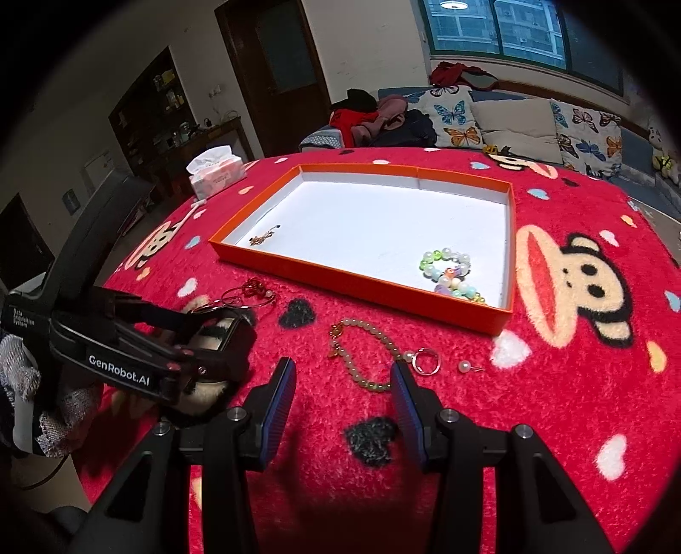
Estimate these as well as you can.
### What depth would a depth sensor at the camera report for point (442, 359) (inches)? Answer in a sentence.
Point (442, 359) lies at roughly 6.2 in from the camera.

### What's the depth of point (259, 248) in this frame (inches)? Answer in a sentence.
Seen from the camera, point (259, 248) lies at a depth of 11.2 in.

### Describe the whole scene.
A table covered with a red cloth patterned with cartoon monkeys and hearts holds a shallow white box with an orange rim, with some jewelry in and around it. Black gripper jaws reach in from the bottom, and another black gripper device is at the left. Behind the table are a sofa with butterfly cushions, a window and a dark door.

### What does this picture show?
It shows black grippers at a table with a red monkey-patterned cover, where jewelry lies in and around a shallow orange-rimmed box.

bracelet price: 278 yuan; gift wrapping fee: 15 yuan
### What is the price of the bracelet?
The bracelet's price is 278 yuan.

### How far is point (544, 418) from where the picture was taken (inches)? Answer in a sentence.
Point (544, 418) sits 4.3 in from the camera.

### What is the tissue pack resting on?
The tissue pack is on the red patterned cloth.

### From the camera's point of view, is the sofa at (510, 124) more than 20 in away? Answer yes or no.
Yes

